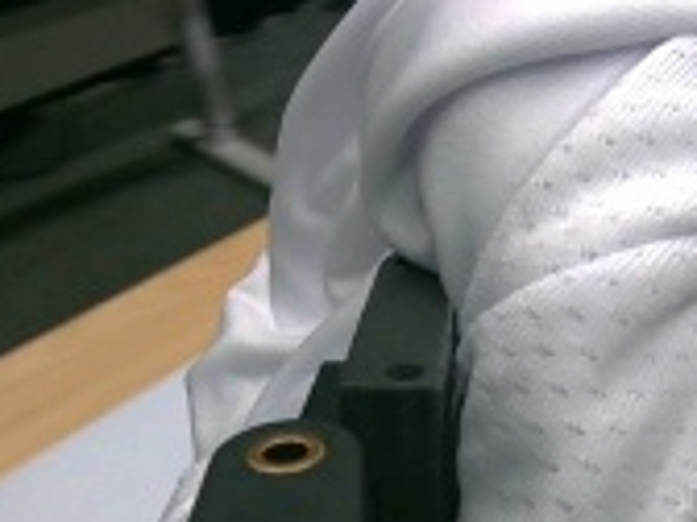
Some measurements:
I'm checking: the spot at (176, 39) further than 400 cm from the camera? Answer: nope
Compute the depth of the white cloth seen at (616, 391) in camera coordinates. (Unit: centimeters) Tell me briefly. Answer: The estimated depth of the white cloth seen at (616, 391) from the camera is 8.3 cm.
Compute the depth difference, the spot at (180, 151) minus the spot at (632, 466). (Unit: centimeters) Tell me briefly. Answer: The difference in camera distance, the spot at (180, 151) minus the spot at (632, 466), is 200.7 cm.
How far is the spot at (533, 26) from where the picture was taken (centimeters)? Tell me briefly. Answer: Looking through the camera, the spot at (533, 26) is about 9.4 cm away.
